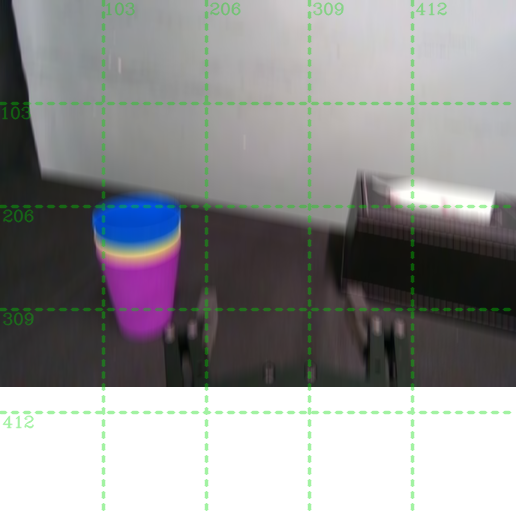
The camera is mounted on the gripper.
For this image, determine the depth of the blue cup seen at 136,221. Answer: 27.0 cm
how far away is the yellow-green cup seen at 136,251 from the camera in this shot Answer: 22.0 cm
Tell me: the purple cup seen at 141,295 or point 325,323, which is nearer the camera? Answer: the purple cup seen at 141,295
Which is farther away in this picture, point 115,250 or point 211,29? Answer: point 211,29
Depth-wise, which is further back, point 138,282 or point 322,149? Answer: point 322,149
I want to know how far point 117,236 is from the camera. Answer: 21.5 cm
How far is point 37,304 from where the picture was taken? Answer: 28.7 cm
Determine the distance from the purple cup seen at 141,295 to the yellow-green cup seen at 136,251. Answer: 4.0 cm
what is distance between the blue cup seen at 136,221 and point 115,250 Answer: 5.3 cm
